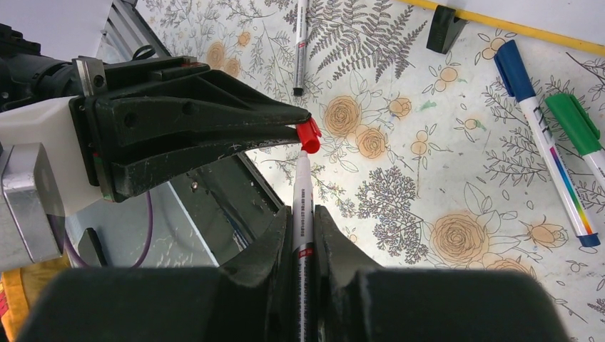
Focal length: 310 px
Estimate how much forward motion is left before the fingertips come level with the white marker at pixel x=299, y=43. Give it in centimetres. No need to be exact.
22
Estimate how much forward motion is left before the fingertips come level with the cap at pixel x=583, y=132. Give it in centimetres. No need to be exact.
6
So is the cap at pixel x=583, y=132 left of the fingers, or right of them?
right
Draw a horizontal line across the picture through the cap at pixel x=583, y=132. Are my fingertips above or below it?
below
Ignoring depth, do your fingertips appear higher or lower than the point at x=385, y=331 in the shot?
higher
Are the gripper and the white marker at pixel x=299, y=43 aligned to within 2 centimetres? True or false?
false
